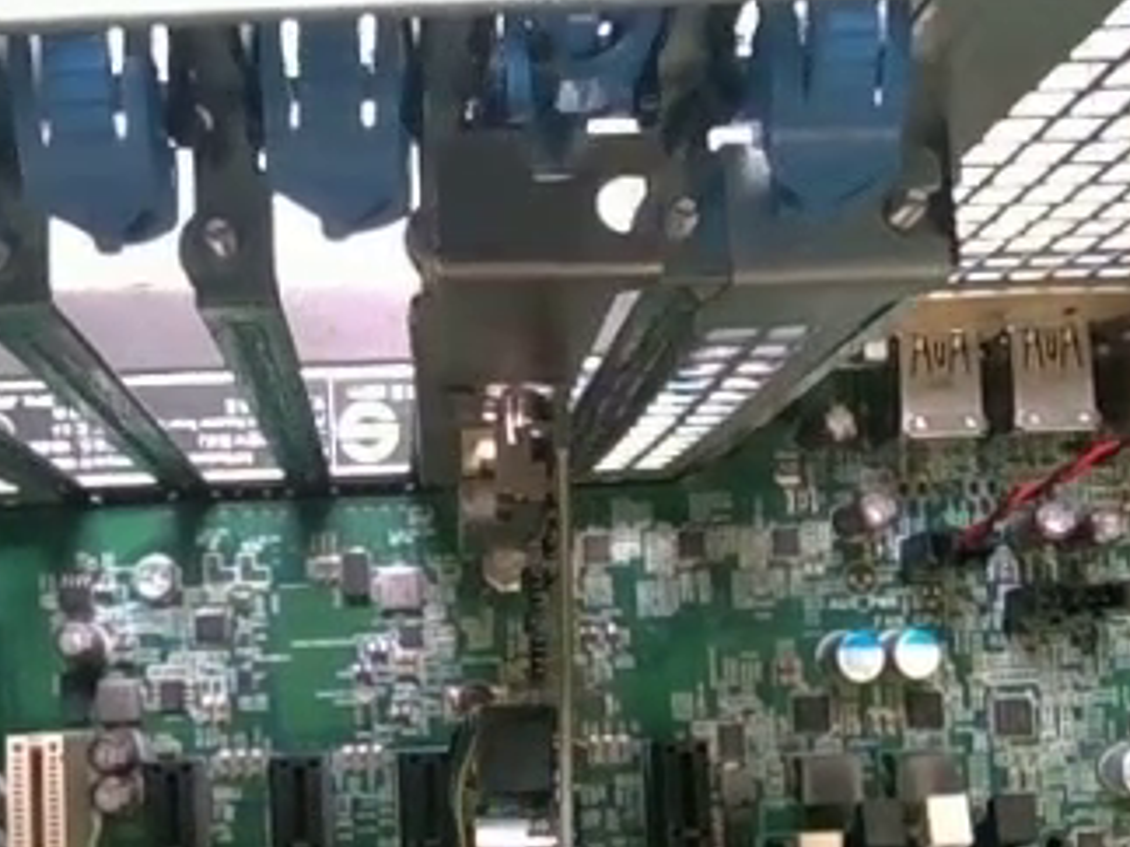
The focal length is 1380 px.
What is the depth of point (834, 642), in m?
0.23
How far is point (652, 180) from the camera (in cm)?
12.1
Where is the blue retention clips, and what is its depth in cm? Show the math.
Position in the image: (85, 127)
Endpoints: (23, 151), (164, 127)
Span in pixels = sqrt((164 - 23)^2 + (151 - 127)^2) = 143 px
Physical span: about 1.1 cm
Distance from the camera = focal length * physical span / span in pixels = 1380 * 1.1 / 143 = 10.6 cm
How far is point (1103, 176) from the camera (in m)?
0.16
